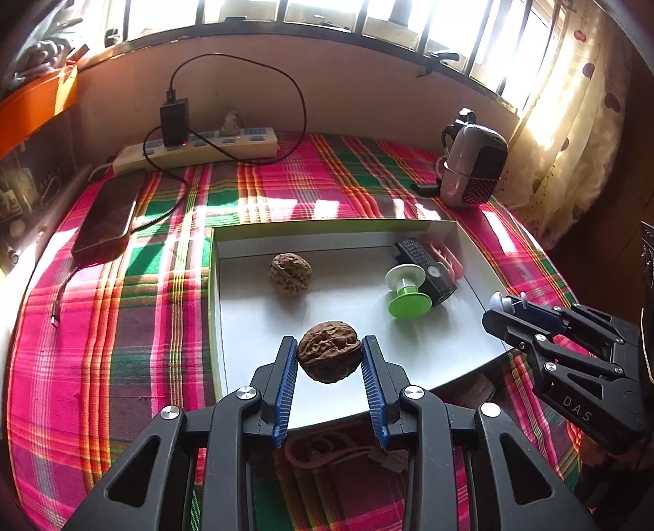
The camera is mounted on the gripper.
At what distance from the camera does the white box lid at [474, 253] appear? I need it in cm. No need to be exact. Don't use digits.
Twenty-three centimetres
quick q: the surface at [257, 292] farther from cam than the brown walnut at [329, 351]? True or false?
True
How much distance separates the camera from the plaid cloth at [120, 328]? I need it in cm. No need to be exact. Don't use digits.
Fourteen centimetres
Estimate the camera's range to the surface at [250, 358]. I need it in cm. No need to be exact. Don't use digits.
Fifteen centimetres
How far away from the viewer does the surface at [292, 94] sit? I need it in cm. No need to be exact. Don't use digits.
Thirty-nine centimetres
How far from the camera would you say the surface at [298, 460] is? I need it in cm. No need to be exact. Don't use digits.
Ten centimetres
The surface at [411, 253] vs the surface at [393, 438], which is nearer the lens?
The surface at [393, 438]
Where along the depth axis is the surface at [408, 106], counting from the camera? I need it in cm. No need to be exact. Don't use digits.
Forty-five centimetres
